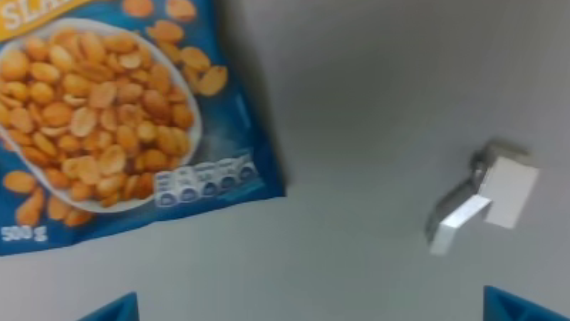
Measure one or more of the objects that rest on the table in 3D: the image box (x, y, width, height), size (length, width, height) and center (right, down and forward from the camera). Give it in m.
- small white metal bracket: [426, 140, 113, 115], [0.059, 0.030, 0.023], [0.091, 0.018, 0.401] m

